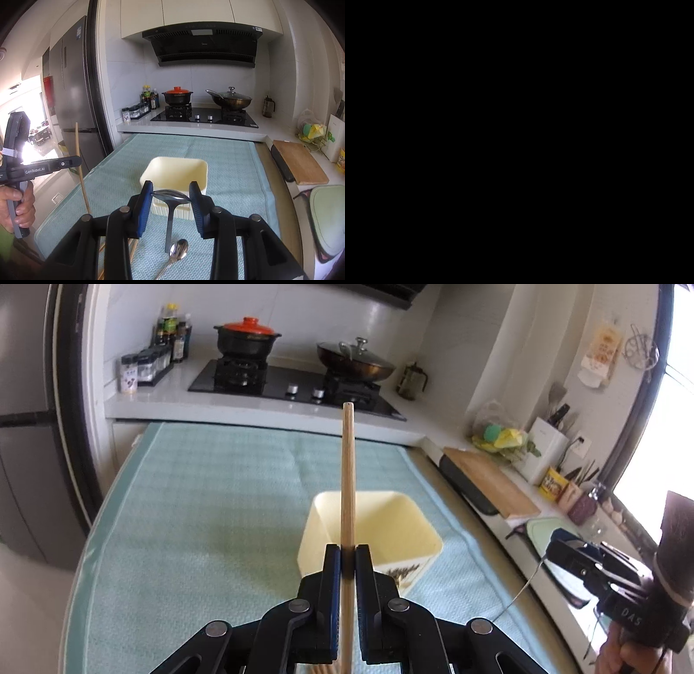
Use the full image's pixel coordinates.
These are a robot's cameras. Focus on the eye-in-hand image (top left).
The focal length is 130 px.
| viewer distance to the red-lidded pot located at (177,96) (centimeters) | 94.3 |
| the red-lidded pot located at (177,96) width (real) (centimeters) | 21.1 |
| nearer the camera, the metal spoon located at (171,197) or the wok located at (230,101) | metal spoon |
